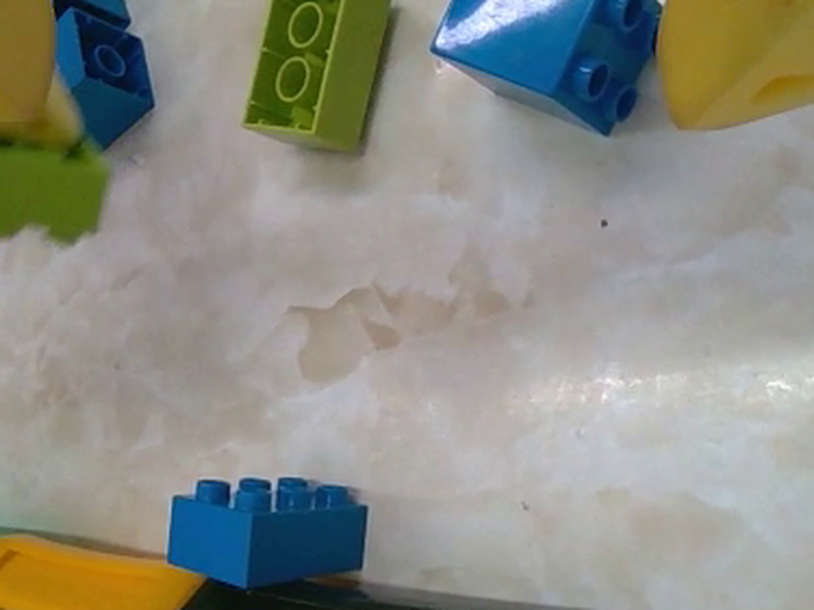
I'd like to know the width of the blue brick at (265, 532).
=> Around 2.6cm.
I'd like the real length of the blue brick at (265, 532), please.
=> Around 5.6cm.
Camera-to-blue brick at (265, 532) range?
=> Around 22.1cm.
